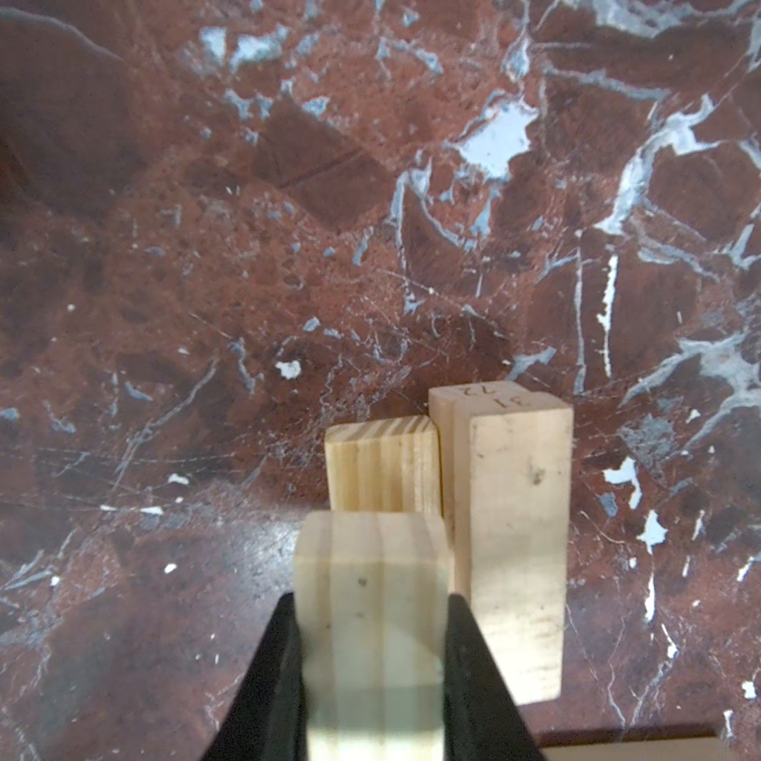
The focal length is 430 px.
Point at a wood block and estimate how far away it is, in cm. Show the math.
Pixel: (371, 561)
Edges: (301, 636), (444, 636)
Size in the image = 444 - 301 = 143 px
True size ~ 2.7 cm
Distance = focal length * true size / size in the image = 430 * 2.7 / 143 = 8.1 cm
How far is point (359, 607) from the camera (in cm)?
8.0
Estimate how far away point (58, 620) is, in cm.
12.2
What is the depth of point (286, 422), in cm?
11.9
